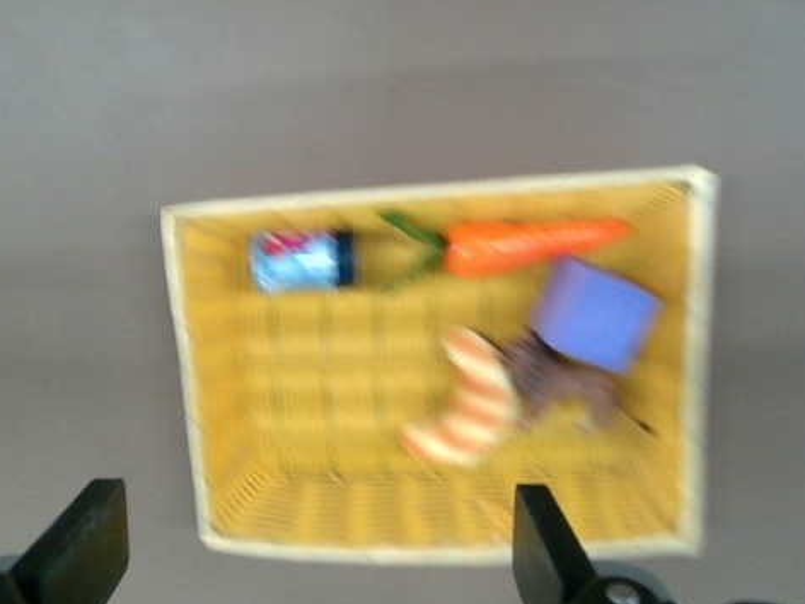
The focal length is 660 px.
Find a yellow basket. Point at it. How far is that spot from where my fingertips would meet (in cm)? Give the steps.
Where the fingertips would meet: at (327, 499), depth ~ 16.4 cm
Yellow basket: at (304, 383), depth ~ 56.7 cm
Ahead = object depth - fingertip depth = 56.7 - 16.4 = 40.3 cm
Right of the fingertips ~ -4.6 cm
Down from the fingertips ~ 4.7 cm
Straight-line distance = sqrt(ahead**2 + right**2 + down**2) = sqrt(40.3**2 + (-4.6)**2 + 4.7**2) = 40.8 cm
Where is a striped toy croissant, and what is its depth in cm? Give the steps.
Position in the image: (481, 413)
Edges: (441, 463), (495, 349)
Size in the image = sqrt((495 - 441)**2 + (463 - 349)**2) = 126 px
True size ~ 10.4 cm
Distance from the camera = focal length * true size / size in the image = 660 * 10.4 / 126 = 54.5 cm
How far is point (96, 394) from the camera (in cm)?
58.8
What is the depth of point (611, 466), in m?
0.560
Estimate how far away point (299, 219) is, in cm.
50.1
